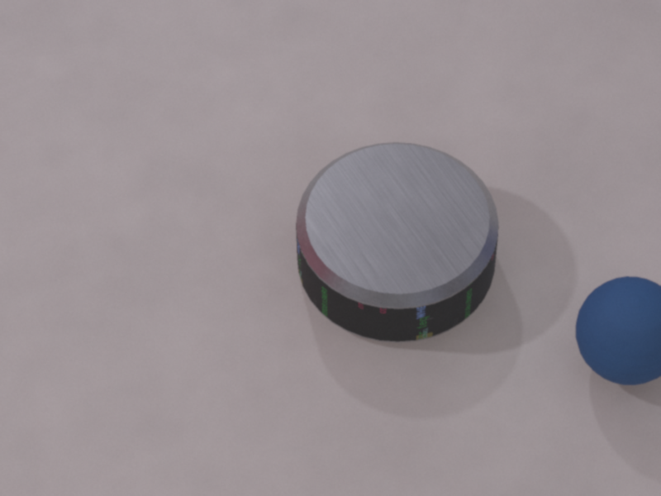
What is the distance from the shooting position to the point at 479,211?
2.989 ft

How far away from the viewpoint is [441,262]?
0.896 m

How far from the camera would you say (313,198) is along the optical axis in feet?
3.003

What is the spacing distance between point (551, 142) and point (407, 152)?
8.1 cm

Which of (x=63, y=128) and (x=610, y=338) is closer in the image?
(x=610, y=338)

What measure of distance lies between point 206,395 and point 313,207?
0.090 meters

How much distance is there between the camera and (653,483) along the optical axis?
2.877 feet

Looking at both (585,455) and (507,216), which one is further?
(507,216)

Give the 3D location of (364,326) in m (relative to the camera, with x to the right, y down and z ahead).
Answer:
(0.014, 0.032, 0.905)

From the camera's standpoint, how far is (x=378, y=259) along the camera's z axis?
2.944ft

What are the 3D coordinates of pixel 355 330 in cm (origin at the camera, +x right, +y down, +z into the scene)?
(1.1, 3.4, 91.0)

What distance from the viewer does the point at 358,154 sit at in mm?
929

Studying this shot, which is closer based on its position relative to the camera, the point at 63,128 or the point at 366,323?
the point at 366,323

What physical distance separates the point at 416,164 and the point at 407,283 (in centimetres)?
6.1

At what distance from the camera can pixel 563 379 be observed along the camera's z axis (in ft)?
2.969

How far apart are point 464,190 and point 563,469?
0.125 metres

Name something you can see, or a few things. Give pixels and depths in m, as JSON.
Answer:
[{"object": "can", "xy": [397, 241], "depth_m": 0.903}]

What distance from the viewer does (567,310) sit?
0.924 m
